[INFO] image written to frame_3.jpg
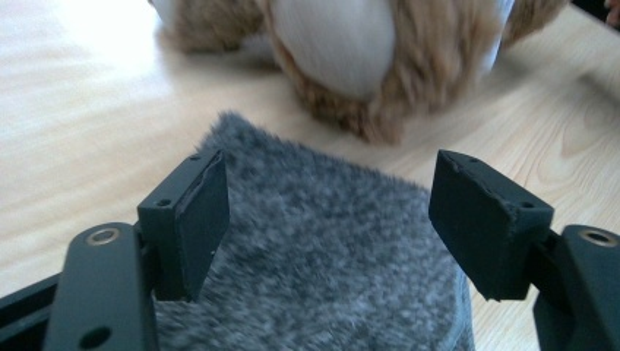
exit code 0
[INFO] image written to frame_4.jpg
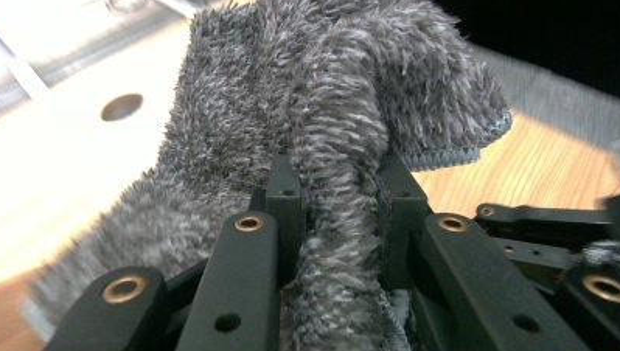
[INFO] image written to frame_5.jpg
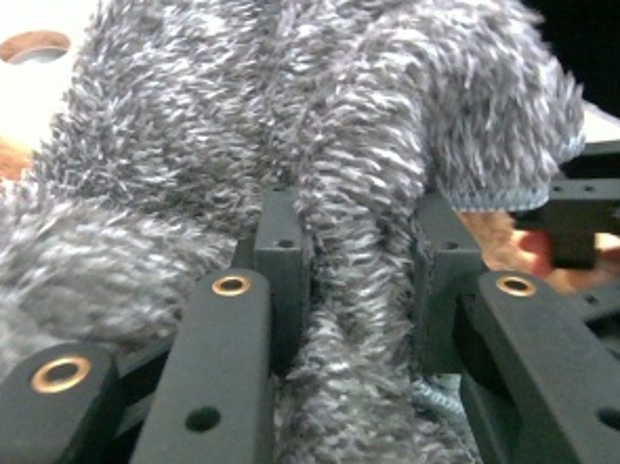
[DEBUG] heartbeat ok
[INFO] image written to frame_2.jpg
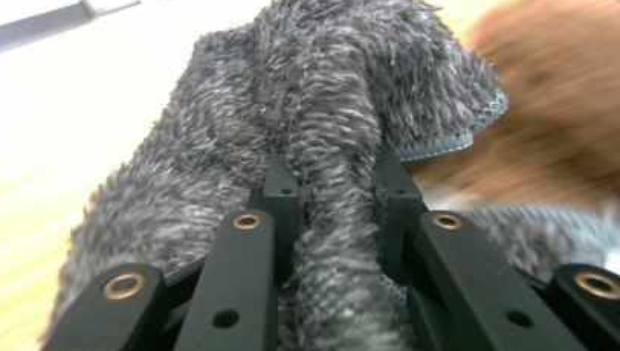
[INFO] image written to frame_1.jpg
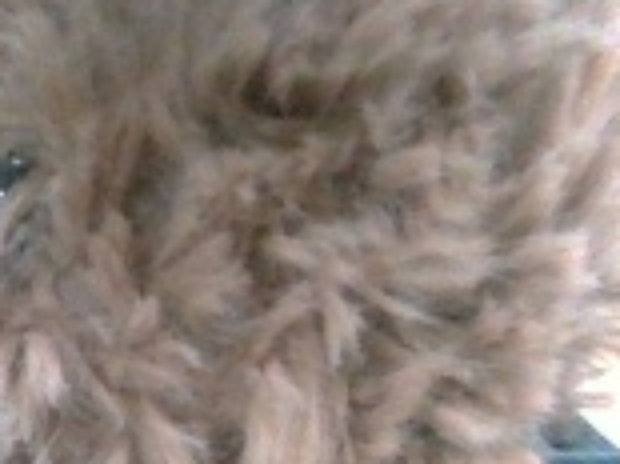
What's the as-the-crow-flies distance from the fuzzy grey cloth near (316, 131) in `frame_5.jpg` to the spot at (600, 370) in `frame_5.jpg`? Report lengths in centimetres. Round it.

6 cm

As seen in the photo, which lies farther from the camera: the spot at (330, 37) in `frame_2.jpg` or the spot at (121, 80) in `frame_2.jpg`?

The spot at (121, 80) in `frame_2.jpg`

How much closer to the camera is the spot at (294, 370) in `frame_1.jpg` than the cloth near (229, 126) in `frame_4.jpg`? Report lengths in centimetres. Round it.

6 cm

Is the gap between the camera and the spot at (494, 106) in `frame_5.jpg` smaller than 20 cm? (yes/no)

Yes

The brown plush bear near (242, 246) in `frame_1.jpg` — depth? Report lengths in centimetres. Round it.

7 cm

